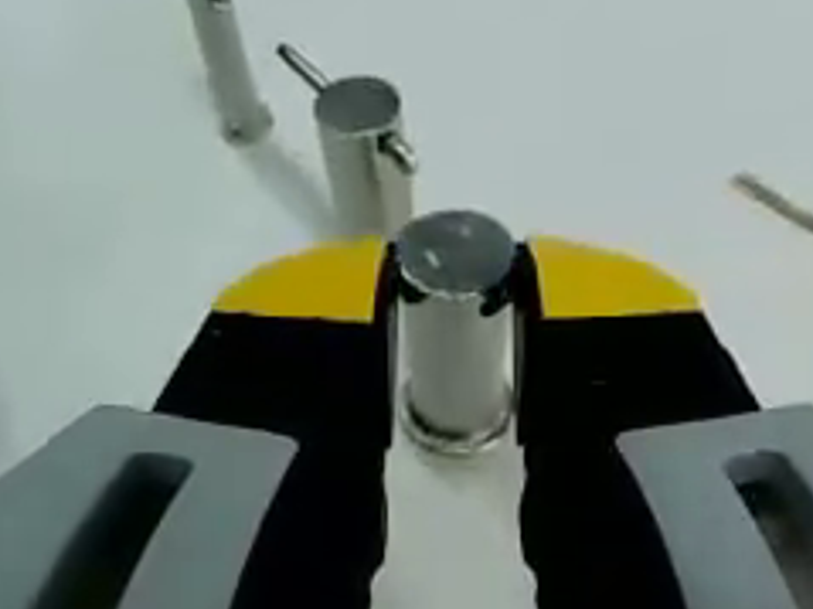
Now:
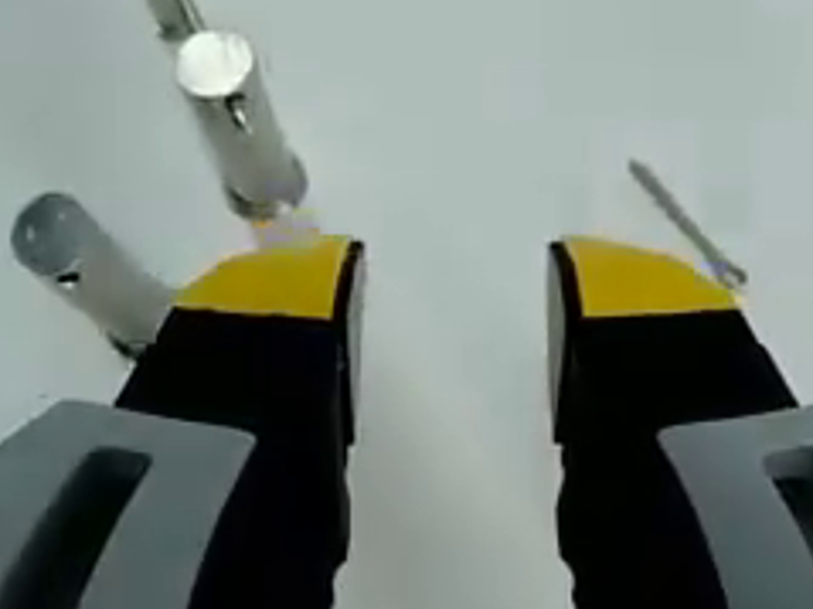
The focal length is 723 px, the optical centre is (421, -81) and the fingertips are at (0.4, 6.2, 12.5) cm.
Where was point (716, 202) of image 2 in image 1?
out of view
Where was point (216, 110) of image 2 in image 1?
[369, 150]
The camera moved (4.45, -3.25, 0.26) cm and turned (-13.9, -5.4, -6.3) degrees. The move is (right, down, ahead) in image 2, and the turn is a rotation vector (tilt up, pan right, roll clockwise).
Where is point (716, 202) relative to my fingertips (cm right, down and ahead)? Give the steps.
Match in image 1: out of view, so can't triangulate
Estimated depth ≈ 19.3 cm
Right of the camera ≈ 8.9 cm
Down from the camera ≈ 8.5 cm
Offset = (right, down, depth) - fingertips = (8.9, 8.5, 19.3) - (0.4, 6.2, 12.5) = (8.5, 2.3, 6.8) cm
Between the fingers? no
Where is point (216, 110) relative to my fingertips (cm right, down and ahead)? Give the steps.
Match in image 1: (369, 150)
Lens distortion: small
Corrected for the turn = (369, 150) rotated by (13.9, 5.4, 6.3) degrees = (424, -36)
Parallax in x = 424 - 216 = 208 px
Pixels from centre = 424 - 421 = 3 px
Depth = (focal length × move right - pixels from centre × move ahead) / parallax = (723 × 4.45 - 3 × 0.26) / 208 = (3217.35 - 0.78) / 208 = 3216.57 / 208 = 15.5 cm
Right of the camera ≈ -4.7 cm
Down from the camera ≈ 4.3 cm
Offset = (right, down, depth) - fingertips = (-4.7, 4.3, 15.5) - (0.4, 6.2, 12.5) = (-5.1, -1.9, 3.0) cm
Between the fingers? no
